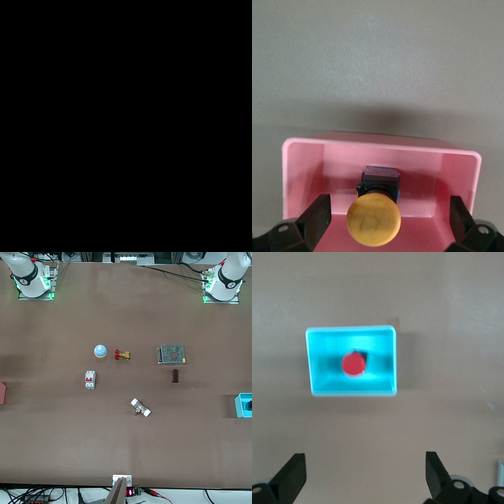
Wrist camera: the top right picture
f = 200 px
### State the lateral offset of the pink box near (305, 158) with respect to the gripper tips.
I'd say 7.2 cm to the left.

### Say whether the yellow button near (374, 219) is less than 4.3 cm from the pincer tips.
Yep.

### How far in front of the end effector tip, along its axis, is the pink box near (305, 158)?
The pink box near (305, 158) is 0.7 cm ahead.

